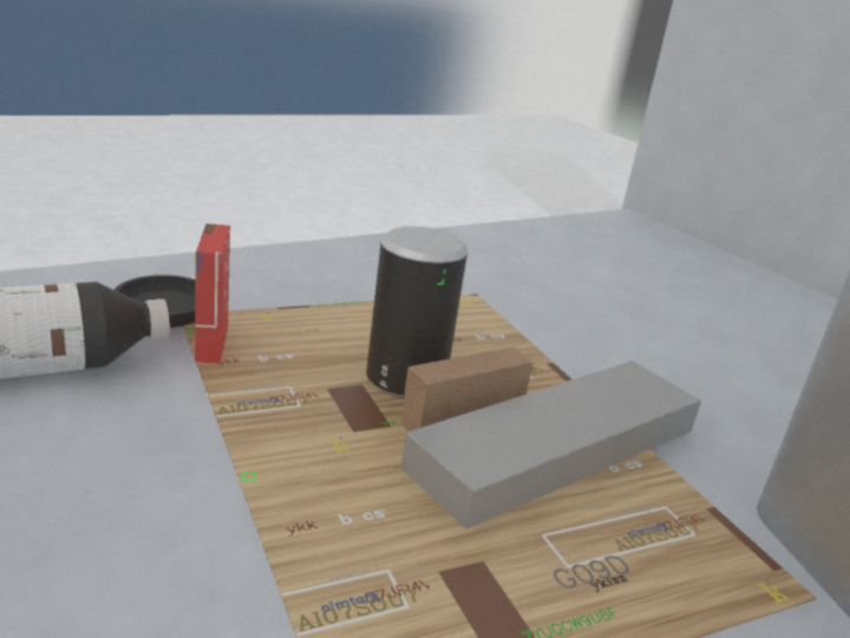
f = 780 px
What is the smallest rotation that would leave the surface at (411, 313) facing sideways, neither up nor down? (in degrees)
0°

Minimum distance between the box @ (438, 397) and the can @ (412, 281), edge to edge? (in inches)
0.8 in

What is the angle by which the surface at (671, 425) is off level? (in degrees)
90°

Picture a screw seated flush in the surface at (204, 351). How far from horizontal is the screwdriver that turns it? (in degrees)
0°

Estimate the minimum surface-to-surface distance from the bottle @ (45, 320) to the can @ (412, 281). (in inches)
6.1 in

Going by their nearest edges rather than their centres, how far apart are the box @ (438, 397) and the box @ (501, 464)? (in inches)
0.4 in

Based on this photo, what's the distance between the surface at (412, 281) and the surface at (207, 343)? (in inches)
6.9 in

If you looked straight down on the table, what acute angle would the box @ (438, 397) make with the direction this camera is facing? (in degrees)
54°

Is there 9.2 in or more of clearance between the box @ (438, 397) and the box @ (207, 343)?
no

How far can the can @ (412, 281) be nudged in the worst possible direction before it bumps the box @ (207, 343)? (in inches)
4.5 in

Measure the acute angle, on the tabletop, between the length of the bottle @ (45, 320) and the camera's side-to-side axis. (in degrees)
27°

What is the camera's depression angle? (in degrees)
25°

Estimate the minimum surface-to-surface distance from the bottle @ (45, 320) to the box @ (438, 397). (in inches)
7.5 in

